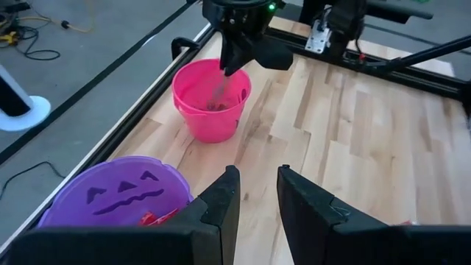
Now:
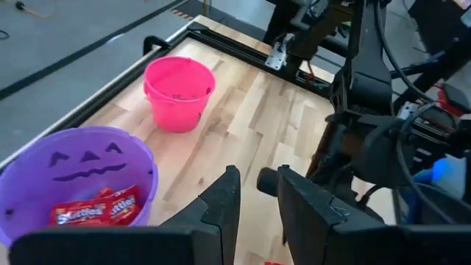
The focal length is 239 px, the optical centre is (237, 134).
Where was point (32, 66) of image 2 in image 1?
[82, 80]
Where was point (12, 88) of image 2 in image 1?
[68, 103]
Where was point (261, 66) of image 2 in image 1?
[301, 52]
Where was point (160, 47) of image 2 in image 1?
[188, 48]
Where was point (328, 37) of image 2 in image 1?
[375, 3]
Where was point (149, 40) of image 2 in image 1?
[177, 42]
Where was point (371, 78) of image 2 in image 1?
out of view
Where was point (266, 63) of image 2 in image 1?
[306, 48]
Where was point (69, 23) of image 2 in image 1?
[107, 33]
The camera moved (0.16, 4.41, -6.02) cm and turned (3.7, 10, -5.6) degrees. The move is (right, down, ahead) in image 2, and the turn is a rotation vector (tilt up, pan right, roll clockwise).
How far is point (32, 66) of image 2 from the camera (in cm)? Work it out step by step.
In image 1: (82, 80)
Lens distortion: small
With the camera's turn undone = (82, 80) rotated by (-3.7, -10, 5.6) degrees = (24, 71)
Shift in x = 24 - 32 = -8 px, too small to triangulate
Depth by eye ≈ 164.7 cm
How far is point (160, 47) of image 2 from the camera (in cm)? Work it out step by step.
In image 1: (188, 48)
Lens distortion: small
With the camera's turn undone = (188, 48) rotated by (-3.7, -10, 5.6) degrees = (152, 55)
Shift in x = 152 - 160 = -8 px, too small to triangulate
Depth by eye ≈ 71.3 cm
